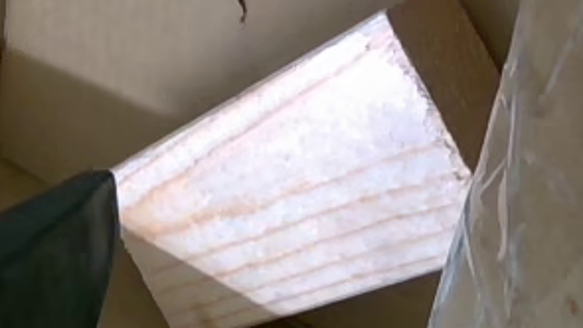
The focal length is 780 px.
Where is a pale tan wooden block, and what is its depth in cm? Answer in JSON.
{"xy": [307, 196], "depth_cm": 20.0}
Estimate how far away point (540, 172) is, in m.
0.084
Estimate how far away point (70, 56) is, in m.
0.291
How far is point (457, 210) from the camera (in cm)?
17.7
